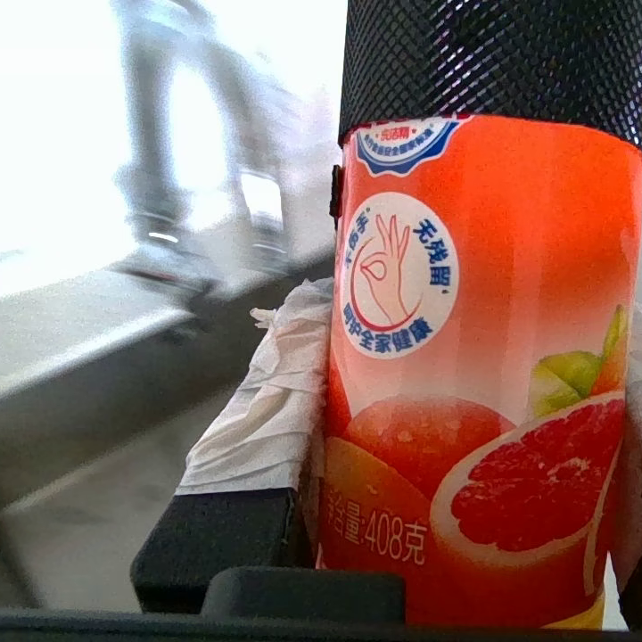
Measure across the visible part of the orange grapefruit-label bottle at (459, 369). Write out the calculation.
True size ≈ 5.1 cm
Endpoints: (330, 359), (623, 383)
Apparent size = √((623 - 330)² + (383 - 359)²) = 294 px
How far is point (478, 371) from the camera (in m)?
0.090
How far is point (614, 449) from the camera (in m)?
0.100
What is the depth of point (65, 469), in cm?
65.2
